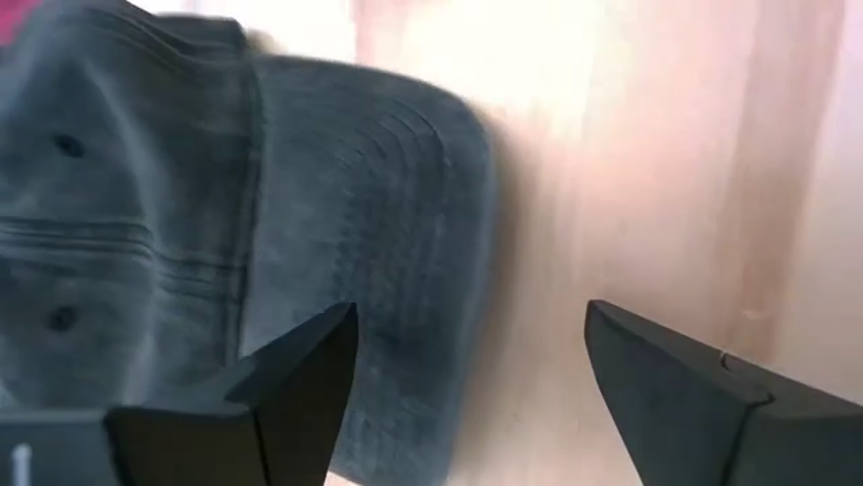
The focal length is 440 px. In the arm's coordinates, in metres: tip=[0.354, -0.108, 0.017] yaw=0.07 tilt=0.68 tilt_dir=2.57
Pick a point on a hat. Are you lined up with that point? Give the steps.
Hat: at (244, 186)
Going straight down, the gripper lands at: (515, 312)
Error right in the image ≈ -0.073 m
Error up in the image ≈ 0.039 m
Image right, in the arm's axes = (cos(yaw), sin(yaw)) = (cos(0.07), sin(0.07)) = (0.998, 0.070)
Image up, in the arm's axes = (-sin(yaw), cos(yaw)) = (-0.070, 0.998)
Move = error right × image right + error up × image up = -0.073 × (0.998, 0.070) + 0.039 × (-0.070, 0.998) = (-0.076, 0.034) m
Goal = tip + move = (0.354, -0.108) + (-0.076, 0.034) = (0.278, -0.074) m
Length of the move = √((-0.076)² + 0.034²) = 0.083 m
Lined up (within 0.02 m)? 0.083 ≥ 0.02, so no
